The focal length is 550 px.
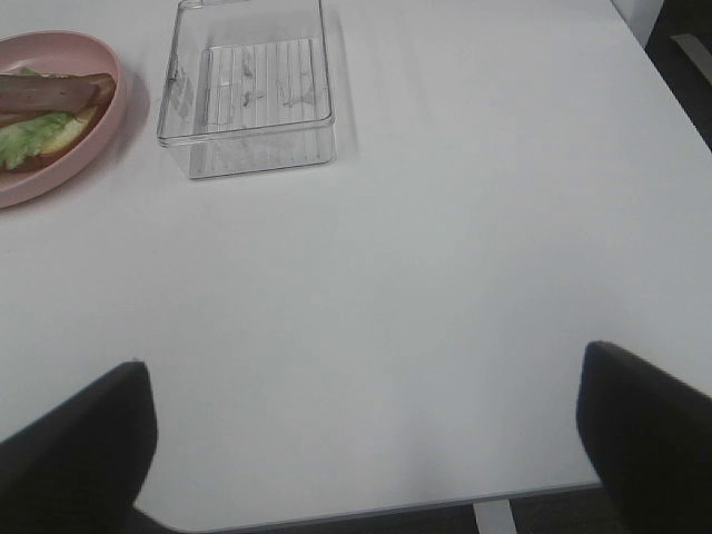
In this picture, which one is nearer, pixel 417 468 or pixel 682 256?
pixel 417 468

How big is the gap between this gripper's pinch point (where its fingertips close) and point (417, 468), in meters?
0.21

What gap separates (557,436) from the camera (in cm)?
31.2

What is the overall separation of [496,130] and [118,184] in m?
0.31

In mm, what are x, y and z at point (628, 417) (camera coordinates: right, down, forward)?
(49, 31, 101)

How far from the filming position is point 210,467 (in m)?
0.32

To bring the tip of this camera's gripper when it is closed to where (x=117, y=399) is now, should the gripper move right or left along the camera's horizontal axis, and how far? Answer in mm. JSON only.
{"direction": "left", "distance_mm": 44}

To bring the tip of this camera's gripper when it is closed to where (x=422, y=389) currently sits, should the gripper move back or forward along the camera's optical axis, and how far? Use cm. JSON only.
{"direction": "forward", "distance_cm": 21.2}

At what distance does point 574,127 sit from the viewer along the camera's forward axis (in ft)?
1.46

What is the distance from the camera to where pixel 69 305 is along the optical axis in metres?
0.39

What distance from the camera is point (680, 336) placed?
33.9cm

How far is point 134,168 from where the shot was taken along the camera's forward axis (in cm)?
46.1

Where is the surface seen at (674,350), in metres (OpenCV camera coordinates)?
(0.190, 0.062, 0.335)

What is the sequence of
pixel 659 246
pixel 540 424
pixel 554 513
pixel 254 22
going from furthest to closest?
1. pixel 254 22
2. pixel 659 246
3. pixel 540 424
4. pixel 554 513

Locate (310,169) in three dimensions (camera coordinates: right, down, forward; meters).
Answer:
(-0.036, -0.061, 0.443)

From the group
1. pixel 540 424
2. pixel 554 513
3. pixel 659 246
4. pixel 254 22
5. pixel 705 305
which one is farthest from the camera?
pixel 254 22

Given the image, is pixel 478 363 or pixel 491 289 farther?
pixel 491 289

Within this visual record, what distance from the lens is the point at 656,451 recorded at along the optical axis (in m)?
0.09

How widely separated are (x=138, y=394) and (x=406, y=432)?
9.19 inches

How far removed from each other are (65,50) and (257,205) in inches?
10.75

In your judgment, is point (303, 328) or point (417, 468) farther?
point (303, 328)

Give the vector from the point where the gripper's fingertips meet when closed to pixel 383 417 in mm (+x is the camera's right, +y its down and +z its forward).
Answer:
(15, 69, 205)

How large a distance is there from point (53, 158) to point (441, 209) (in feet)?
1.01

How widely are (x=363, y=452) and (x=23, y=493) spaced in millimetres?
258

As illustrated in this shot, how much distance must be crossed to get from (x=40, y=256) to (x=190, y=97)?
177 millimetres

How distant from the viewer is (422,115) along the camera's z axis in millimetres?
469

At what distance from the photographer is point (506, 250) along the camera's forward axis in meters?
0.38
